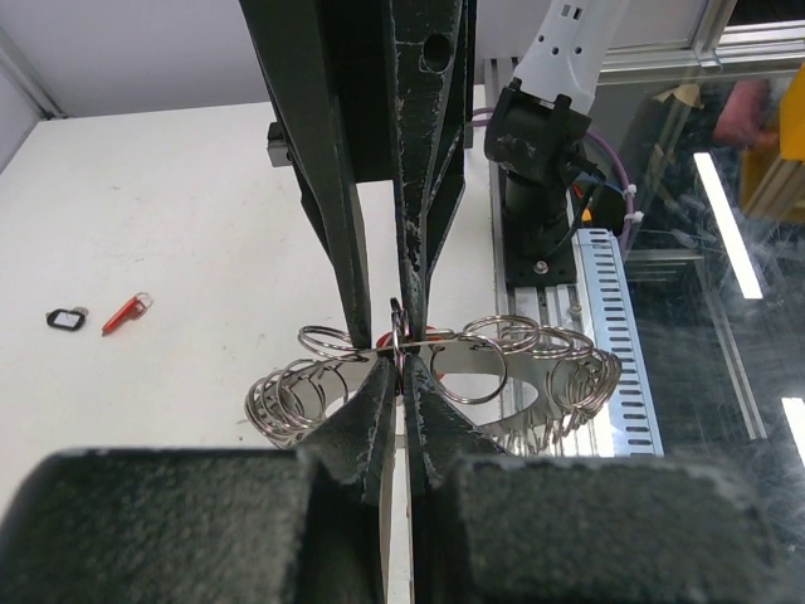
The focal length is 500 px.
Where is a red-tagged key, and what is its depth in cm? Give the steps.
Location: (141, 301)
Opposite edges: (108, 334), (147, 295)
Size in the image = sqrt((147 - 108)**2 + (334 - 295)**2) = 55 px
Physical size ~ 5.7 cm
Distance from the camera = focal length * physical size / size in the image = 500 * 5.7 / 55 = 51.8 cm
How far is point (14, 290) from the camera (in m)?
0.582
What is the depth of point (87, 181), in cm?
67.6
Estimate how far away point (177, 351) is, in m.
0.505
